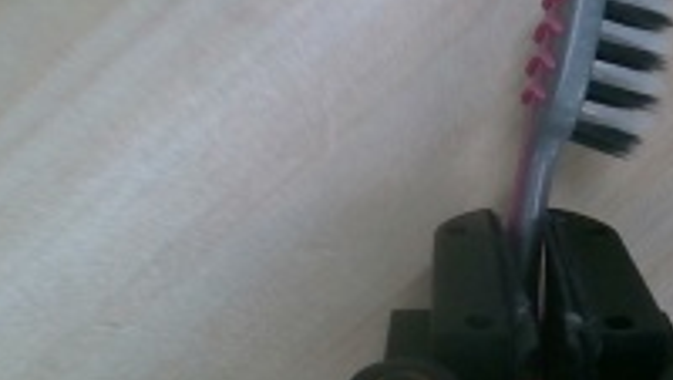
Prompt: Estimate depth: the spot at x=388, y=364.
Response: 7.3 cm

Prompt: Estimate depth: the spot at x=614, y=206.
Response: 12.1 cm

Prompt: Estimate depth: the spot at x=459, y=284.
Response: 8.3 cm

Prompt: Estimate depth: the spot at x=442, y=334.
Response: 7.5 cm

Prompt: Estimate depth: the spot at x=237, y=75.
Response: 12.1 cm

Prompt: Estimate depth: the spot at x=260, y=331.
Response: 12.0 cm

